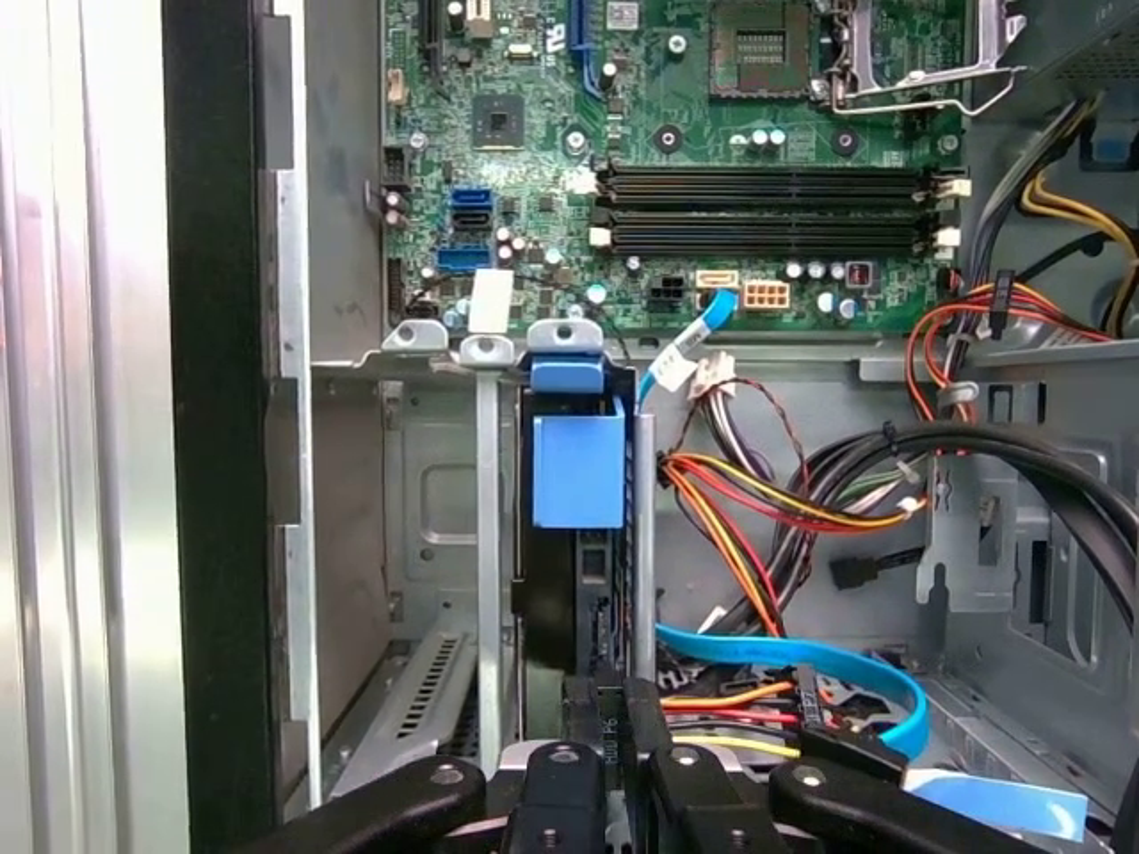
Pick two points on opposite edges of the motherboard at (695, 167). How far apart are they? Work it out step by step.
True size ≈ 24.1 cm
Edges: (383, 167), (958, 167)
Size in the image = 958 - 383 = 575 px
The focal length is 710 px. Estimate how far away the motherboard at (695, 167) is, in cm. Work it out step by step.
Distance = focal length · true size / size in the image = 710 · 24.1 / 575 = 29.8 cm
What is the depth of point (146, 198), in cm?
31.2
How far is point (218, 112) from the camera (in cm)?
14.2
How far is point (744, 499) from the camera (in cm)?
24.4
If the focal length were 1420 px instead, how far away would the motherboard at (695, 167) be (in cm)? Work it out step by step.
Distance = focal length · true size / size in the image = 1420 · 24.1 / 575 = 59.5 cm
